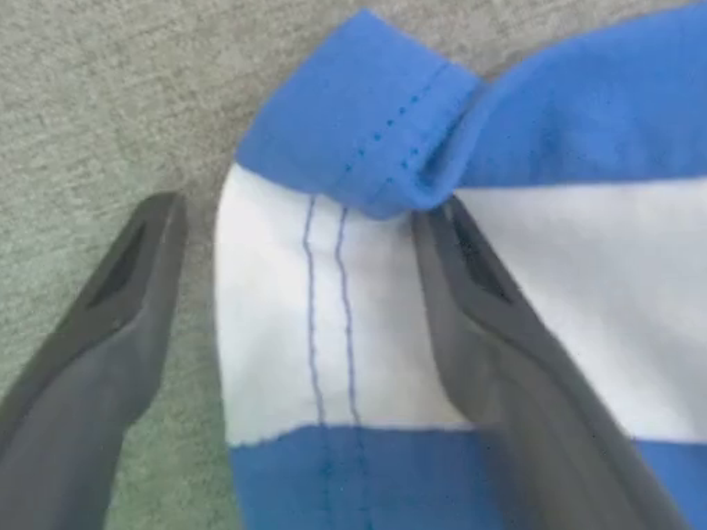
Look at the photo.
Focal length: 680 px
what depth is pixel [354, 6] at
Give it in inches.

3.6 inches

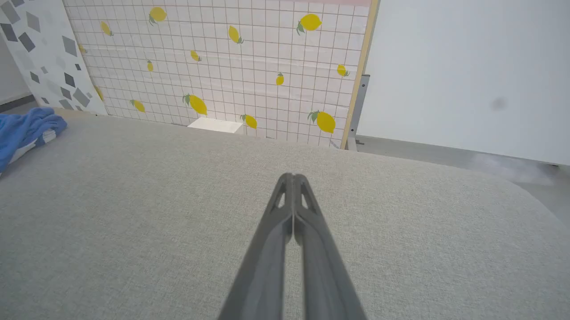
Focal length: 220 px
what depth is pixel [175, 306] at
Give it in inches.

7.4 inches

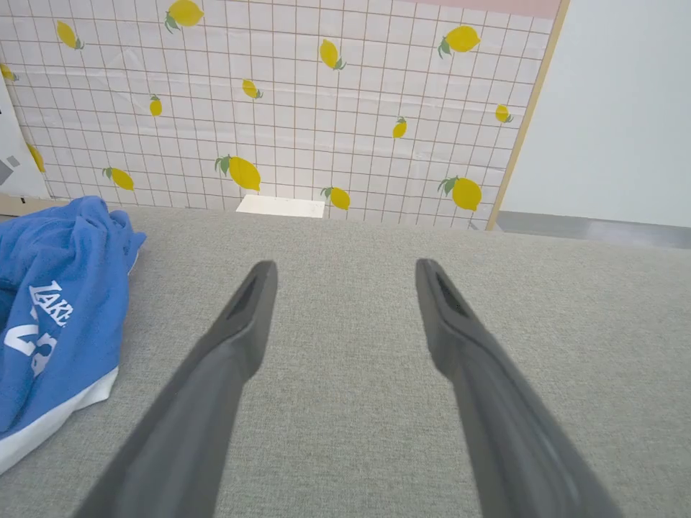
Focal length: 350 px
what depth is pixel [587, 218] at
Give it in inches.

45.1 inches

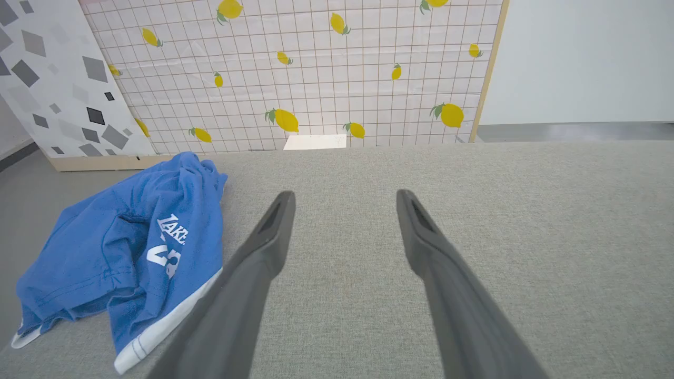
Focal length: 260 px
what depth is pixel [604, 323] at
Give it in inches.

7.2 inches

